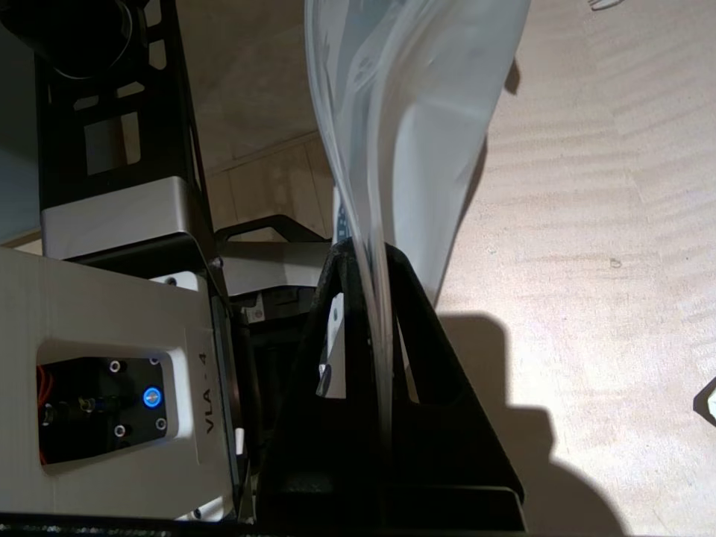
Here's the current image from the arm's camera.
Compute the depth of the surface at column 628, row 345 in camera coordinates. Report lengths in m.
0.233

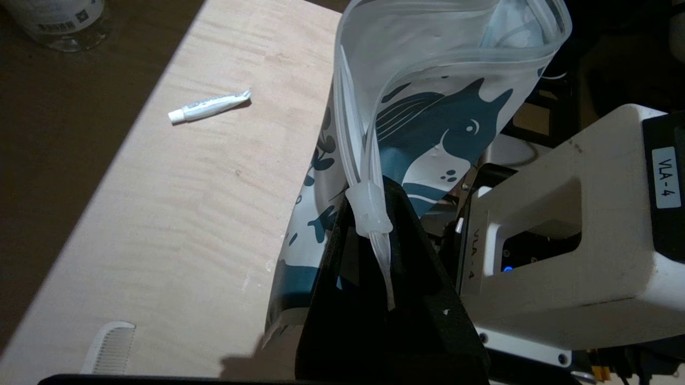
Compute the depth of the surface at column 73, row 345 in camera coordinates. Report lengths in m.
0.237

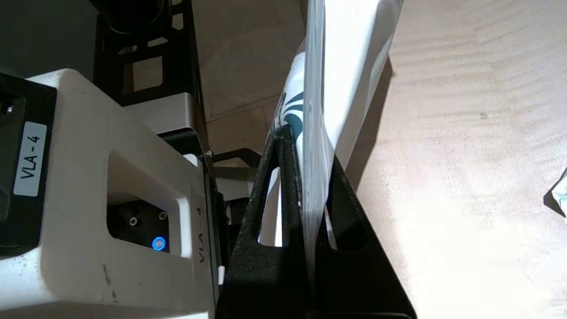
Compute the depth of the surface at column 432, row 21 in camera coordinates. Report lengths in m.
0.313

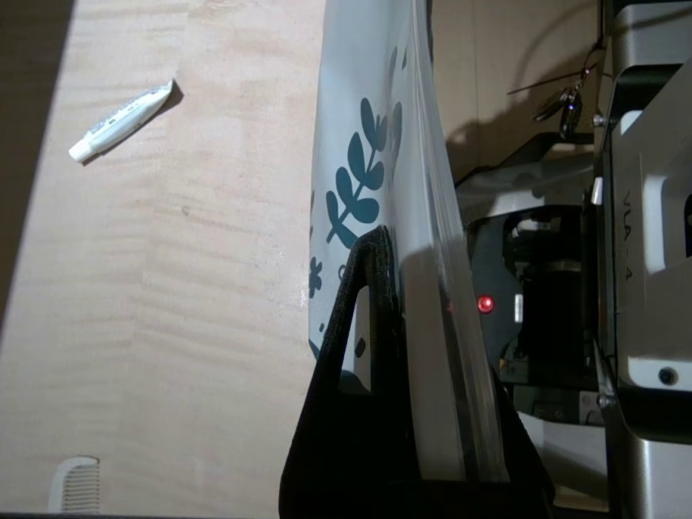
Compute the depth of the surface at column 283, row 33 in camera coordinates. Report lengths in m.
0.293

